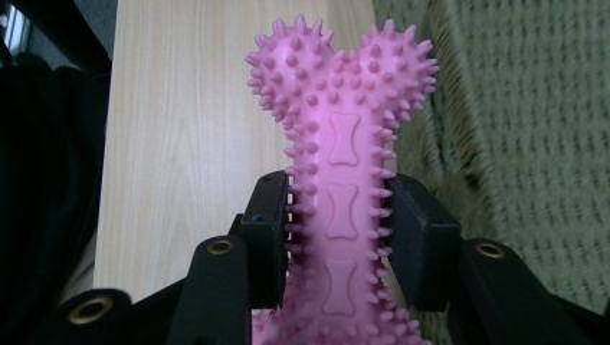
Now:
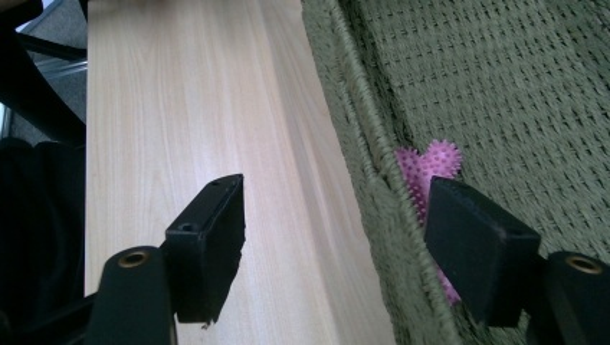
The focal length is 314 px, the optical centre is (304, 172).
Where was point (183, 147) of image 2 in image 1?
[216, 96]
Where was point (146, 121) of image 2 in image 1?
[178, 60]
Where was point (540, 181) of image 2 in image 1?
[609, 201]
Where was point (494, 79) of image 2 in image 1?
[579, 76]
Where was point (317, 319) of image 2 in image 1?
hidden
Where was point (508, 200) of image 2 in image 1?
[567, 215]
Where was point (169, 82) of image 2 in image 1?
[208, 20]
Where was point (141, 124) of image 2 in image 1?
[173, 62]
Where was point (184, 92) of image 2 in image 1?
[224, 34]
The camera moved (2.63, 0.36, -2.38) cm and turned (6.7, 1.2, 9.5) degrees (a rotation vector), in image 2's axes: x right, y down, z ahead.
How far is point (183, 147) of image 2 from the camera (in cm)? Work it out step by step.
In image 1: (216, 96)
Lens distortion: small
Without the rotation = (216, 96) rotated by (-6.7, -1.2, -9.5) degrees = (202, 149)
Shift in x = 202 − 183 = 19 px
Pixels from centre = 202 − 304 = -102 px
Depth = (focal length × move right − pixels from centre × move ahead) ÷ shift = (314 × 2.63 − (-102) × (-2.38)) ÷ 19 = (825.82 − 242.76) ÷ 19 = 583.06 ÷ 19 = 30.7 cm
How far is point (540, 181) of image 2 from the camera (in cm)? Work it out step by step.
In image 1: (609, 201)
Lens distortion: small
Without the rotation = (609, 201) rotated by (-6.7, -1.2, -9.5) degrees = (602, 187)
Shift in x = 602 − 540 = 62 px
Pixels from centre = 602 − 304 = 298 px
Depth = (focal length × move right − pixels from centre × move ahead) ÷ shift = (314 × 2.63 − 298 × (-2.38)) ÷ 62 = (825.82 − (-709.24)) ÷ 62 = 1535.06 ÷ 62 = 24.8 cm
